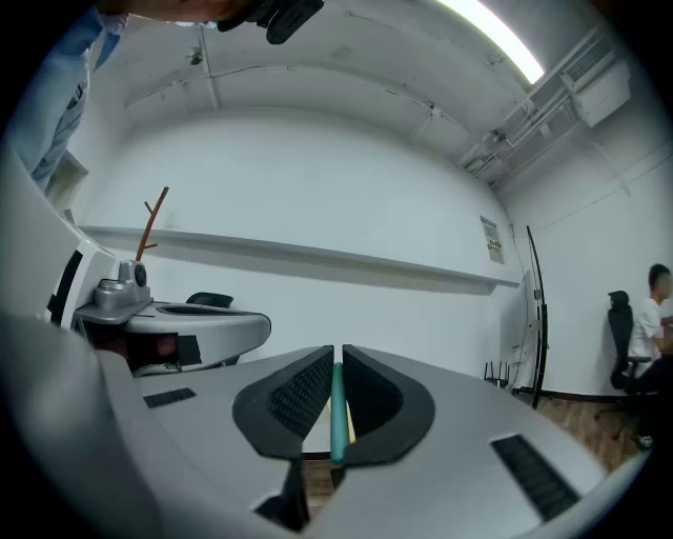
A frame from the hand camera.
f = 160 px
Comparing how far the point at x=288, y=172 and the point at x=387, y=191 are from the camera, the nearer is the point at x=288, y=172.
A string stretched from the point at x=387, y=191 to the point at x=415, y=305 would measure 95 cm.
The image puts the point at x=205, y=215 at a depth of 82 cm.
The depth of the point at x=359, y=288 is 109 cm.
